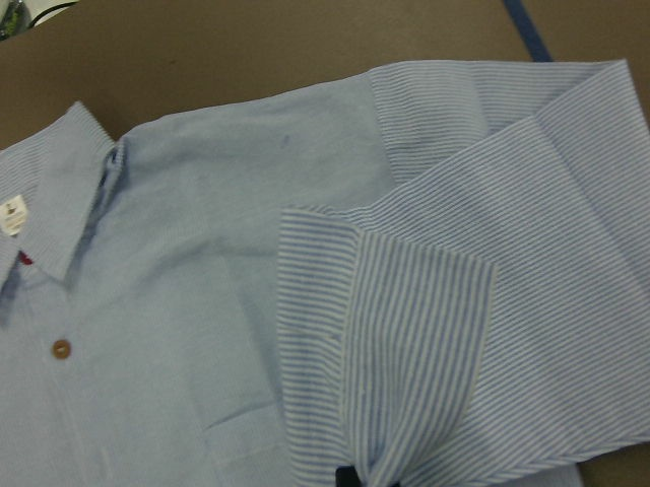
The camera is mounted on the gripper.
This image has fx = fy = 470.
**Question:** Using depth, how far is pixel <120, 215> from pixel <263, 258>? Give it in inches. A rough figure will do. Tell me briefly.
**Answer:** The segment joining pixel <120, 215> and pixel <263, 258> has a length of 4 in.

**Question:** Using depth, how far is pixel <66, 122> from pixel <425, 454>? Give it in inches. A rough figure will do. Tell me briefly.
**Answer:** The segment joining pixel <66, 122> and pixel <425, 454> has a length of 12 in.

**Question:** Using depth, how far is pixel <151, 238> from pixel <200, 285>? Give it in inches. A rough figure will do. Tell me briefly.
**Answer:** The segment joining pixel <151, 238> and pixel <200, 285> has a length of 2 in.

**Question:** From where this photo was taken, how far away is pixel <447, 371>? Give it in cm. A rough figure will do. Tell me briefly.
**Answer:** Pixel <447, 371> lies at roughly 16 cm from the camera.

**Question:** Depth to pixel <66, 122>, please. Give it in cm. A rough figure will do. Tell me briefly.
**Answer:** Pixel <66, 122> sits 32 cm from the camera.

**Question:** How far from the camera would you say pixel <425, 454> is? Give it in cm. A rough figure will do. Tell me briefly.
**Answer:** From where the picture was taken, pixel <425, 454> is about 16 cm away.

